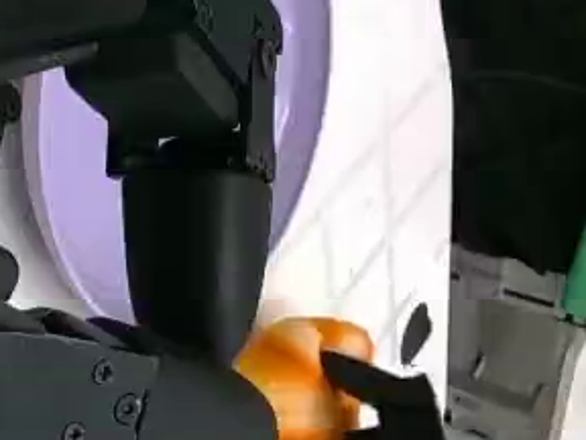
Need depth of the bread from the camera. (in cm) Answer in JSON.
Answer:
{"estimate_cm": 39}
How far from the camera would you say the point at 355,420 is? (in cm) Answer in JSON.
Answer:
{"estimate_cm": 42}
